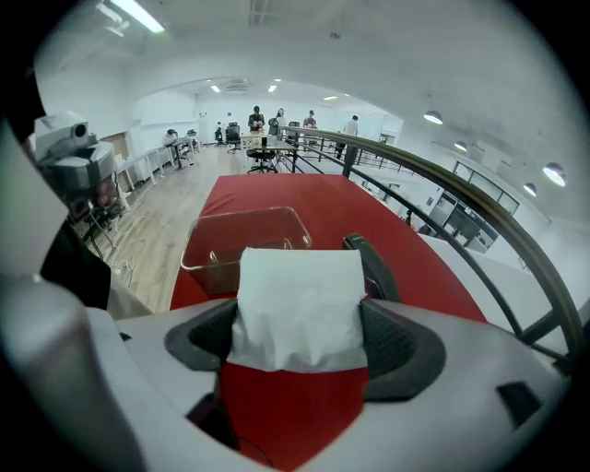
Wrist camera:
- Note to self: check how much farther the container @ (x=244, y=234) is from the camera than the packet @ (x=298, y=304).
- Approximately 24.3 cm.
- Report the depth value at the surface at (x=245, y=240).
- Depth: 33.0 cm.
- Which is farther from the spot the photo was taken from, the surface at (x=281, y=340) or the surface at (x=270, y=216)?
- The surface at (x=270, y=216) sits farther back.
- How much greater is the camera distance to the surface at (x=221, y=135) than to the surface at (x=286, y=204)?
- My estimate is 497.4 cm.
- Report the depth value at the surface at (x=186, y=158).
- The surface at (x=186, y=158) sits about 399.3 cm away.
